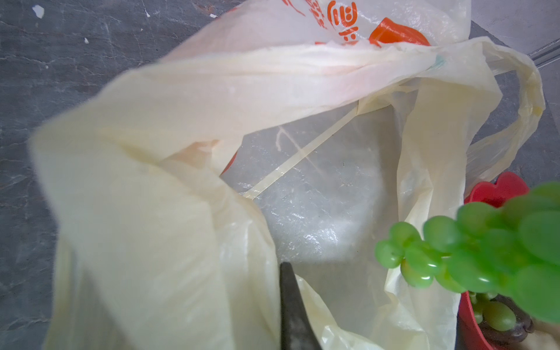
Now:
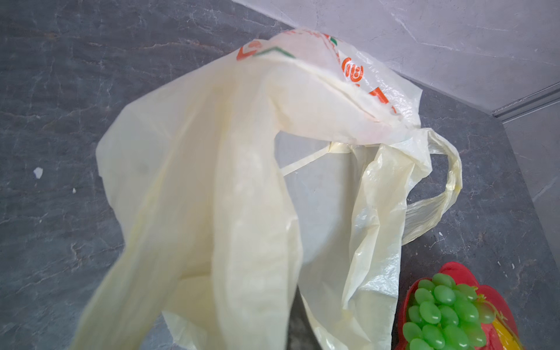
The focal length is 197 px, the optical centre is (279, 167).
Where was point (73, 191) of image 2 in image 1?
[85, 41]
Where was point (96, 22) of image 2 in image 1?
out of view
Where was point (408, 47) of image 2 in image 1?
out of view
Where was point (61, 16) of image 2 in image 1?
out of view
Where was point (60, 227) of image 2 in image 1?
[72, 78]
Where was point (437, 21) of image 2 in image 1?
out of view
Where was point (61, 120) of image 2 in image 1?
out of view
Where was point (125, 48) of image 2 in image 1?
out of view
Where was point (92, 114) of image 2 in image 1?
out of view
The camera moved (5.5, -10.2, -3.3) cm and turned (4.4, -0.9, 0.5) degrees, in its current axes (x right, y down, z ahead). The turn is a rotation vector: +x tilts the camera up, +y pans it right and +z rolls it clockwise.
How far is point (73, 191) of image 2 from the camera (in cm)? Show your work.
Match in image 1: (85, 41)
Lens distortion: small, but non-square pixels can throw off triangulation
Estimated depth: about 19.7 cm
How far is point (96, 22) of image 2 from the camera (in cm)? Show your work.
Match in image 1: out of view, so can't triangulate
Estimated depth: about 25.5 cm
